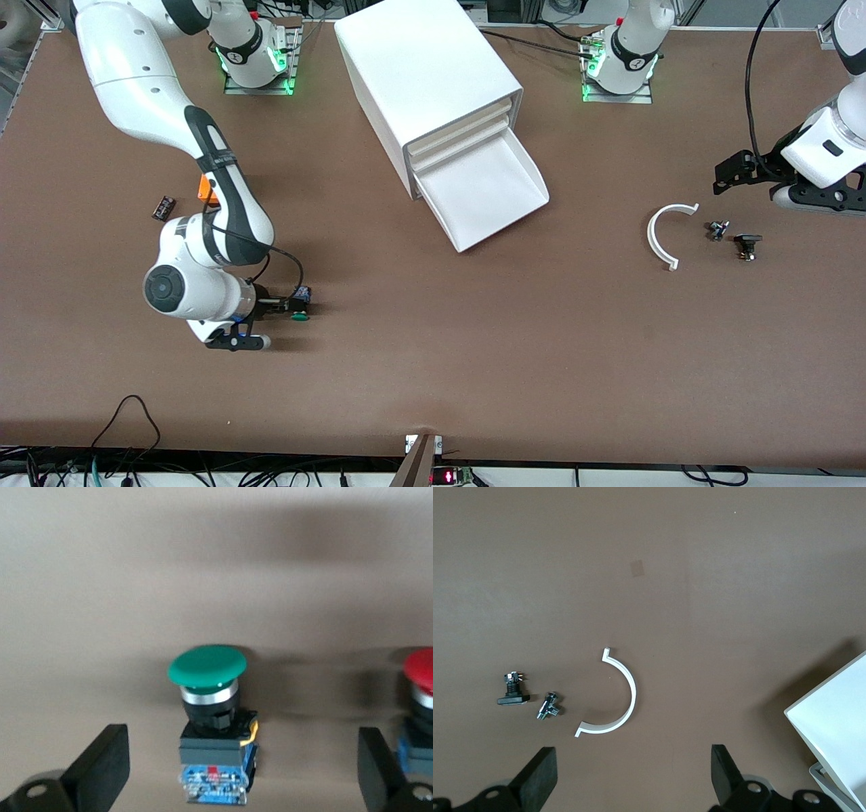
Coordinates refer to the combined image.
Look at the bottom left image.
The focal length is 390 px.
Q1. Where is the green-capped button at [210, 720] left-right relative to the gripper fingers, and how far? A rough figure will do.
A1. Just about 2 cm to the left.

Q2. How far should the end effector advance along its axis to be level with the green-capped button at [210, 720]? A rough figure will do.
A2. About 3 cm.

